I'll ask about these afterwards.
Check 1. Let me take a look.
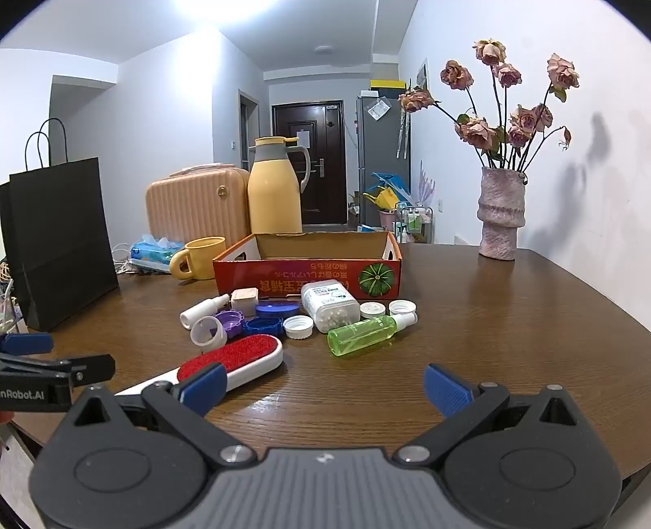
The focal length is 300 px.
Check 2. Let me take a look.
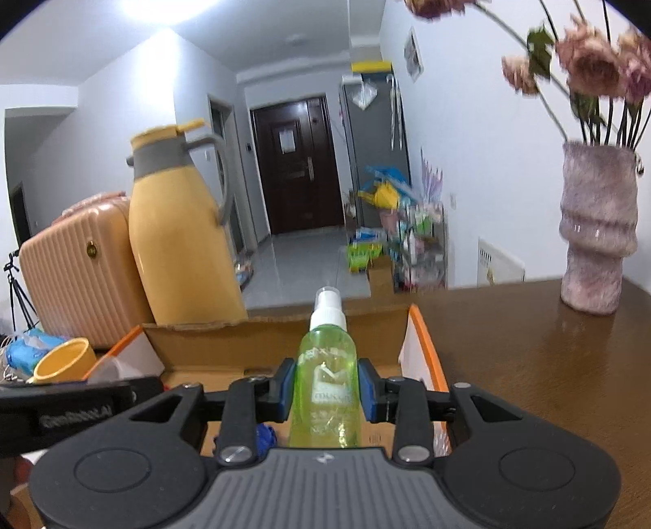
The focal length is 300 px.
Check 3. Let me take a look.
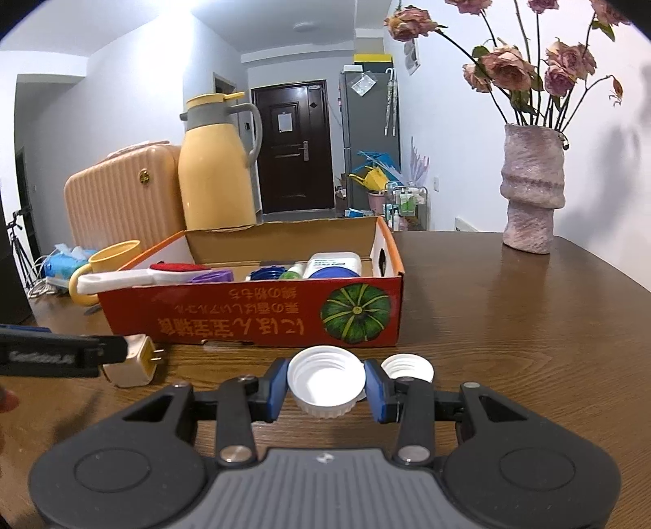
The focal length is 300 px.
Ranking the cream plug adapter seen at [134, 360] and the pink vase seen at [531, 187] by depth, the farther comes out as the pink vase.
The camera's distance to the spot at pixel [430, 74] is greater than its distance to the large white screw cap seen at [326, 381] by 1.31 m.
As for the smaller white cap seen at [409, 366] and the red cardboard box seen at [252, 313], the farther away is the red cardboard box.
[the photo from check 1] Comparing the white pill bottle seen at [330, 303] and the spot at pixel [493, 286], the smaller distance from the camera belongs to the white pill bottle seen at [330, 303].
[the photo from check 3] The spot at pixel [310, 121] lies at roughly 4.12 m from the camera.
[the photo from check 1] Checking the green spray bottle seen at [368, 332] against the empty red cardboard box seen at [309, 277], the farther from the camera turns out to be the empty red cardboard box.
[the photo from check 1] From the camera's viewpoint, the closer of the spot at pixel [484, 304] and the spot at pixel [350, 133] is the spot at pixel [484, 304].
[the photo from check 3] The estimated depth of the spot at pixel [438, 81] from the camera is 1.36 m.
